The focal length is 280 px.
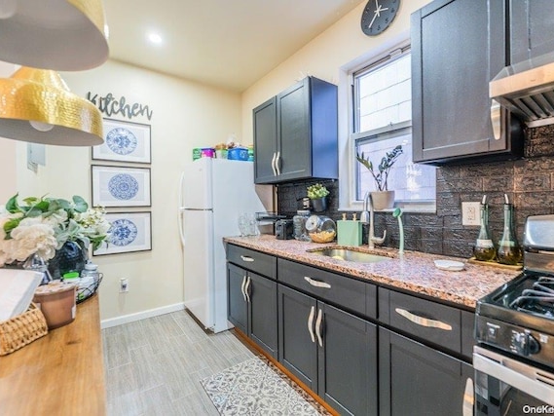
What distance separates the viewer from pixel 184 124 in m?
3.25

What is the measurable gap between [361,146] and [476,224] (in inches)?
41.5

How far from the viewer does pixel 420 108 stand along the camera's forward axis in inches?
58.0

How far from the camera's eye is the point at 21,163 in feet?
5.60

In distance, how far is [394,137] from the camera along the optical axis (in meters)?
2.05

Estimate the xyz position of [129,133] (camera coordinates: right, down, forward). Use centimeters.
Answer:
(-154, -77, 291)

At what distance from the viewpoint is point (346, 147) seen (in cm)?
235

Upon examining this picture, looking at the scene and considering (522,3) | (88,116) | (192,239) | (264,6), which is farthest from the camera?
(192,239)

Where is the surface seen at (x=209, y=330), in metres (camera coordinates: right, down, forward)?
(-0.65, 1.19, 2.72)

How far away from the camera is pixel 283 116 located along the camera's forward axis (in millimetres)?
2476

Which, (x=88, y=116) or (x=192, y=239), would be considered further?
(x=192, y=239)

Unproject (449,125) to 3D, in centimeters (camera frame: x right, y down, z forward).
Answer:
(84, -40, 136)

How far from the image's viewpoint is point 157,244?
3096 mm

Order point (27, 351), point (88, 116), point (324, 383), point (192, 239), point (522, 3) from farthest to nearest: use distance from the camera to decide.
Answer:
1. point (192, 239)
2. point (324, 383)
3. point (522, 3)
4. point (88, 116)
5. point (27, 351)

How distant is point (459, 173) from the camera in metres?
1.58

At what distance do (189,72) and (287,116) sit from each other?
1.43m

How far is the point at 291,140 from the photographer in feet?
7.82

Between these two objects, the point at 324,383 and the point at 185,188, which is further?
the point at 185,188

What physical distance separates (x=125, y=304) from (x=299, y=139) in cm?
244

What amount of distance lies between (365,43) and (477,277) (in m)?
1.80

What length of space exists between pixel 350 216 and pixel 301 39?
167 cm

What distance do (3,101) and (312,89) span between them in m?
1.89
